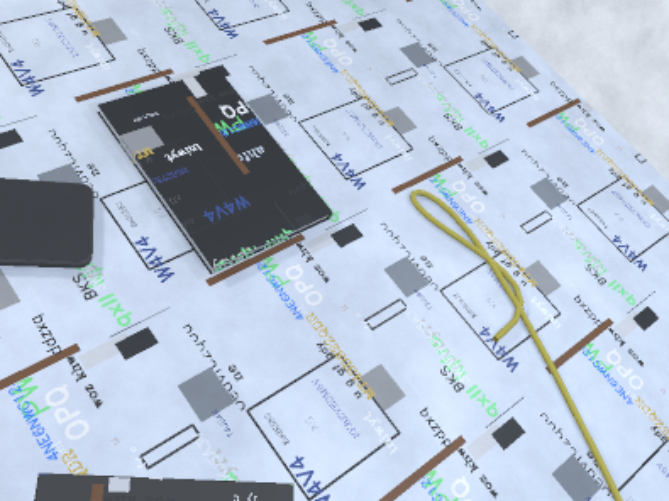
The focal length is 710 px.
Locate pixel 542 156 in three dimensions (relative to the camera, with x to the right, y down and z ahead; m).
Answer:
(0.210, -0.095, 0.738)

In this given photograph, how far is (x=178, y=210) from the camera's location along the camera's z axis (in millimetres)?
549

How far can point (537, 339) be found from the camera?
59.9 centimetres

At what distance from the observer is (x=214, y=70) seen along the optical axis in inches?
25.40

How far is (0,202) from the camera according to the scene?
505mm

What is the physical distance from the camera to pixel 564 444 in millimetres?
557

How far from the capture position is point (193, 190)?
0.56m

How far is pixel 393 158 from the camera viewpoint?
2.197 ft

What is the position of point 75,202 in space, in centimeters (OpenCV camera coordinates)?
(-19.5, -3.6, 52.5)

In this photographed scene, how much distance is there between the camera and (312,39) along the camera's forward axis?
727 mm

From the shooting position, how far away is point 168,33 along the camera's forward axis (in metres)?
0.67
